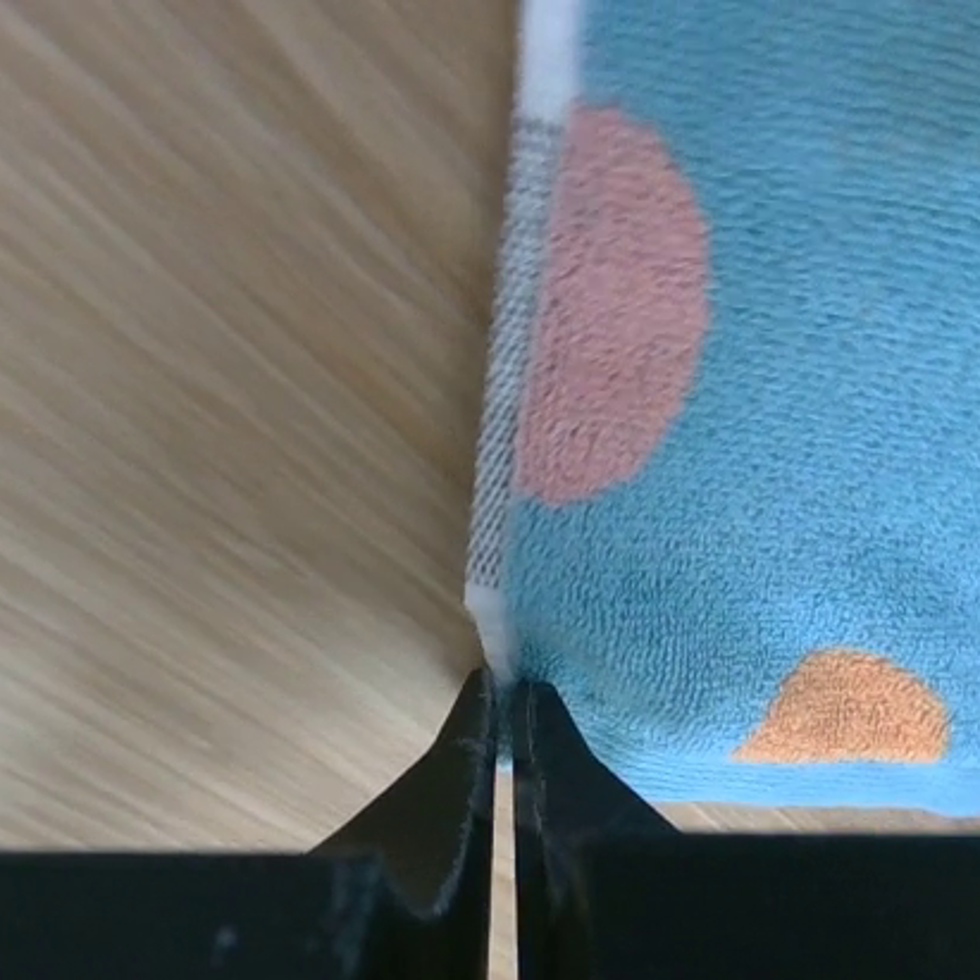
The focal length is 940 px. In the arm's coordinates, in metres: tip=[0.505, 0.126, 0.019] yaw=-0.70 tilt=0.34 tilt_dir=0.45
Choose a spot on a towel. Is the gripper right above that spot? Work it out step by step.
Towel: at (883, 499)
Going straight down, the gripper lands at: (511, 684)
Offset right in the picture ~ 0.055 m
Offset up in the picture ~ 0.032 m
Picture right, in the arm's axes = (cos(yaw), sin(yaw)) = (cos(-0.70), sin(-0.70)) = (0.765, -0.644)
Picture up, in the arm's axes = (-sin(yaw), cos(yaw)) = (0.644, 0.765)
Move = offset right * picture right + offset up * picture up = 0.055 * (0.765, -0.644) + 0.032 * (0.644, 0.765) = (0.063, -0.011) m
Goal = tip + move = (0.505, 0.126) + (0.063, -0.011) = (0.568, 0.115) m
Distance to move = sqrt(0.063**2 + (-0.011)**2) = 0.064 m
Lined up (within 0.02 m)? 0.064 >= 0.02, so no
